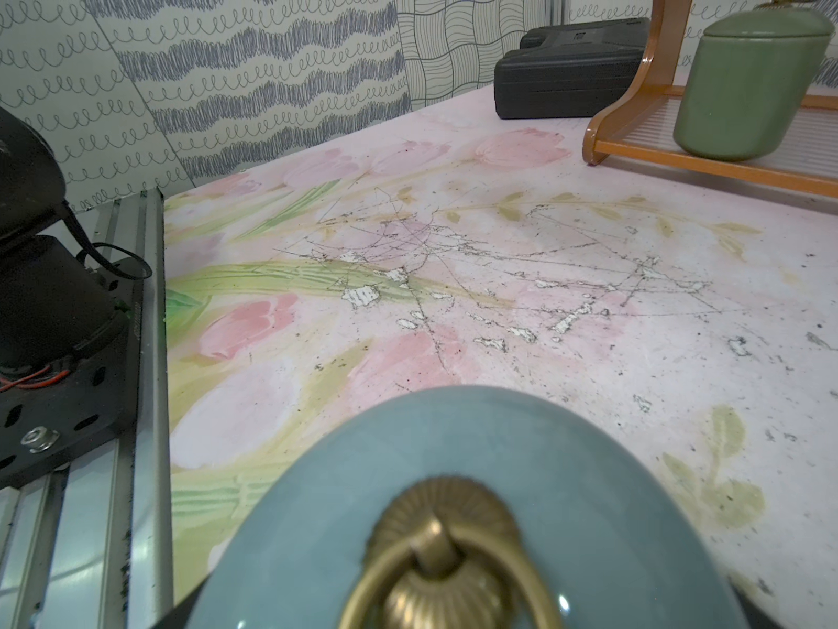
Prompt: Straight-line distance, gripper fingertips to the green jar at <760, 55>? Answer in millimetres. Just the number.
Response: 315

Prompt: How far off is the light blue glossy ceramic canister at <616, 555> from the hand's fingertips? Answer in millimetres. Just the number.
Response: 53

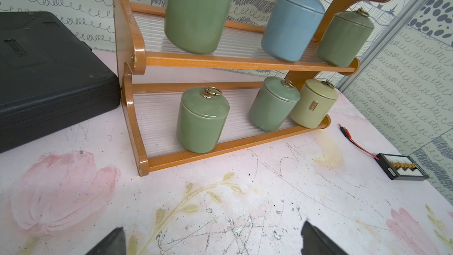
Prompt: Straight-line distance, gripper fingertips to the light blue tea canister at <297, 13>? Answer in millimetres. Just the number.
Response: 292

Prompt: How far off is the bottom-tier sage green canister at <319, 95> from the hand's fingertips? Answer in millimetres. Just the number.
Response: 406

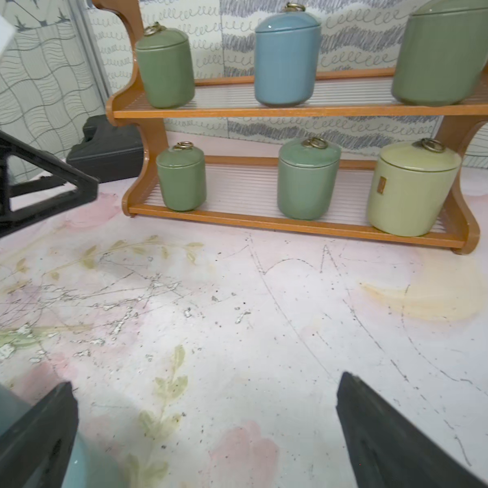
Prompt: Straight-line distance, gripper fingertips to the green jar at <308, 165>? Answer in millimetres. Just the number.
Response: 316

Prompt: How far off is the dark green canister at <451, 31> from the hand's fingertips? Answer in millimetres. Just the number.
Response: 350

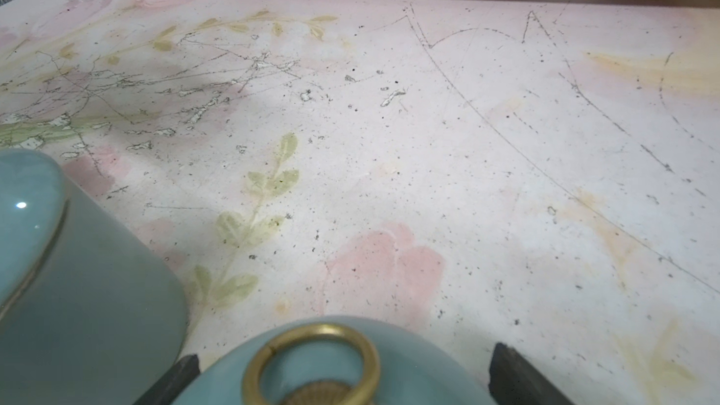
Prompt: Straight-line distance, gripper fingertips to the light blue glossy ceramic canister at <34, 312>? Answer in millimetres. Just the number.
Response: 88

